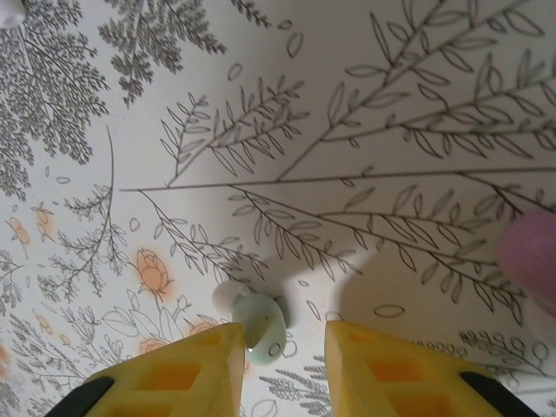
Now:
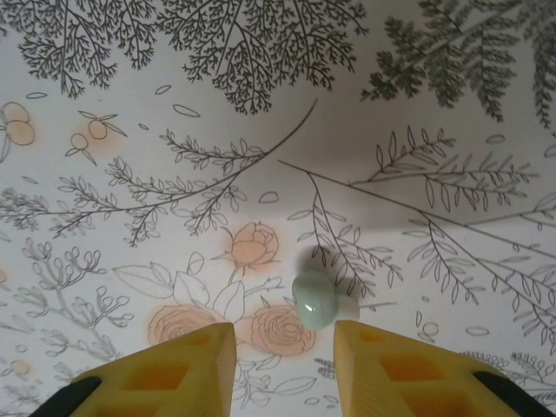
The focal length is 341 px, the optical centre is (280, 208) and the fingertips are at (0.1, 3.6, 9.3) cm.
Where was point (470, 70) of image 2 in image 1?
[170, 24]
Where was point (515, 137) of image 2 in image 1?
[249, 57]
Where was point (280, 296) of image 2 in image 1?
[195, 315]
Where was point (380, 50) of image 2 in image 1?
[111, 58]
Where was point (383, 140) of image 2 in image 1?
[161, 132]
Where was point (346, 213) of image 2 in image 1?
[182, 215]
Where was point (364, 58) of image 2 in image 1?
[108, 72]
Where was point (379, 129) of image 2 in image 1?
[152, 125]
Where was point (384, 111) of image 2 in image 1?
[145, 106]
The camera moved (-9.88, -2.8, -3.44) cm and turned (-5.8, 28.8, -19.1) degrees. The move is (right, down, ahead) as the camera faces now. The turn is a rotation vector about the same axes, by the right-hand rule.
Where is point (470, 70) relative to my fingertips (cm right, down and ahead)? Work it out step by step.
Same point in image 1: (170, 24)
Lens distortion: small
With the camera's turn undone = (170, 24) rotated by (5.8, -28.8, 19.1) degrees = (20, -166)
Shift in x = 20 − 470 = -450 px
Pixels from centre = 20 − 280 = -260 px
Depth = (focal length × move right − pixels from centre × move ahead) / shift = (341 × (-9.88) − (-260) × (-3.44)) / (-450) = (-3369.08 − 894.4) / (-450) = -4263.48 / (-450) = 9.5 cm
Right of the camera = (x − centre x) × depth / focal length = (470 − 280) × 9.5 / 341 = 5.3 cm
Down from the camera = (y − centre y) × depth / focal length = (70 − 208) × 9.5 / 341 = -3.8 cm
From the fingertips = (right, down, depth) − fingertips = (5.3, -3.8, 9.5) − (0.1, 3.6, 9.3) = (5.2, -7.4, 0.2) cm
Is that point where the fingertips would close? no
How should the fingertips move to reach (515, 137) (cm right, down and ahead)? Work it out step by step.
Same point in image 1: (249, 57)
Lens distortion: small
With the camera's turn undone = (249, 57) rotated by (5.8, -28.8, 19.1) degrees = (122, -49)
Shift in x = 122 − 515 = -393 px
Pixels from centre = 122 − 280 = -158 px
Depth = (focal length × move right − pixels from centre × move ahead) / shift = (341 × (-9.88) − (-158) × (-3.44)) / (-393) = (-3369.08 − 543.52) / (-393) = -3912.6 / (-393) = 10.0 cm
Right of the camera = (x − centre x) × depth / focal length = (515 − 280) × 10.0 / 341 = 6.9 cm
Down from the camera = (y − centre y) × depth / focal length = (137 − 208) × 10.0 / 341 = -2.1 cm
From the fingertips = (right, down, depth) − fingertips = (6.9, -2.1, 10.0) − (0.1, 3.6, 9.3) = (6.8, -5.7, 0.7) cm
Is that point where the fingertips would close? no
